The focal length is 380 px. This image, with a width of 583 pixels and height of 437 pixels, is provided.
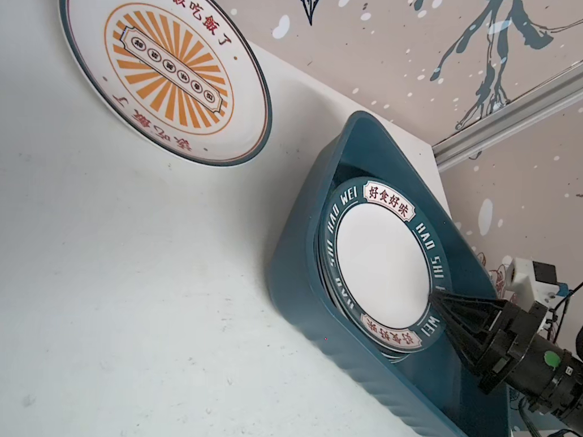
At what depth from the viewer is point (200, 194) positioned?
32.3 cm

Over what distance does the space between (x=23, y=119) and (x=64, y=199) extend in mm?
50

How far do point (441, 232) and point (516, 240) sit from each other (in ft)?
0.874

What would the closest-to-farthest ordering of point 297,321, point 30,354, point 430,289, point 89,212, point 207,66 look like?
point 30,354 < point 89,212 < point 297,321 < point 207,66 < point 430,289

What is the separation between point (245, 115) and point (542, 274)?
357 mm

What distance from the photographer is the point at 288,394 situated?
0.307 m

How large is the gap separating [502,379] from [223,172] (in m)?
0.323

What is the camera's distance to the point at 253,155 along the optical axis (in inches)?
13.84

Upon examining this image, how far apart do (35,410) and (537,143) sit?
29.90 inches

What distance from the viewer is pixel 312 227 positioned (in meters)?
0.288

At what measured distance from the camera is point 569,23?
0.524m

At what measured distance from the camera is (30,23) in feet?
0.923

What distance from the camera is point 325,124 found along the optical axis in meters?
0.493

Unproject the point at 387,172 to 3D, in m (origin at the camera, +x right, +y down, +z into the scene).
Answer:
(0.119, -0.052, 0.461)

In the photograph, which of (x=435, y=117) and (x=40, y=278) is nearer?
(x=40, y=278)

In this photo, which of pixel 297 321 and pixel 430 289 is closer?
pixel 297 321

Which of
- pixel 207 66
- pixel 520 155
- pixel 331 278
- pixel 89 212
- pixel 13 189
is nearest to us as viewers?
pixel 13 189

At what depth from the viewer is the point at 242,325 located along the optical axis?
0.302 meters

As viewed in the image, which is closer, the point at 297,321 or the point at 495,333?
the point at 297,321

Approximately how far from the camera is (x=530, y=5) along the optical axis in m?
0.488

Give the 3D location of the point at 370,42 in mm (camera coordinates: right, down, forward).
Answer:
(106, -213, 508)

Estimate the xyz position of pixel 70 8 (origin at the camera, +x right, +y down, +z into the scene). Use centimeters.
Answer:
(-14.7, -13.2, 28.6)

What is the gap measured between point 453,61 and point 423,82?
5.0cm
